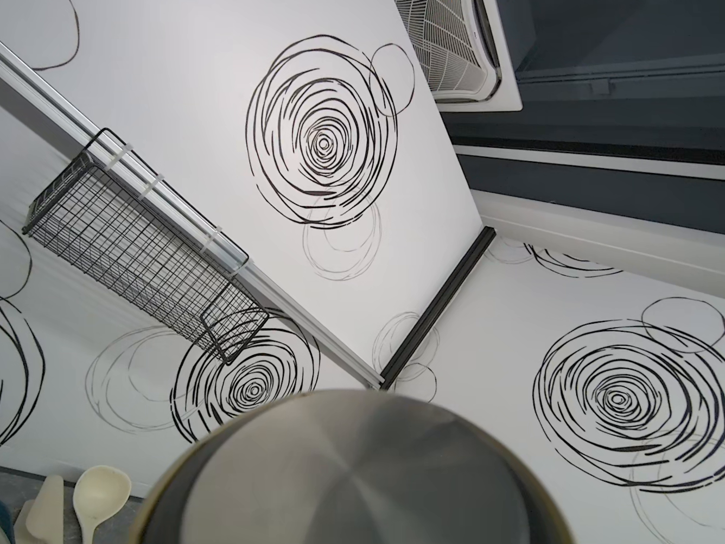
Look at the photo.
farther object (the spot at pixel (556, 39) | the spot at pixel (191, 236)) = spot at pixel (556, 39)
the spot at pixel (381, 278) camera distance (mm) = 879
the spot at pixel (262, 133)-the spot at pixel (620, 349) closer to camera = spot at pixel (262, 133)
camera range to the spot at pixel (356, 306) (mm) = 857
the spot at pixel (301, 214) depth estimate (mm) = 704
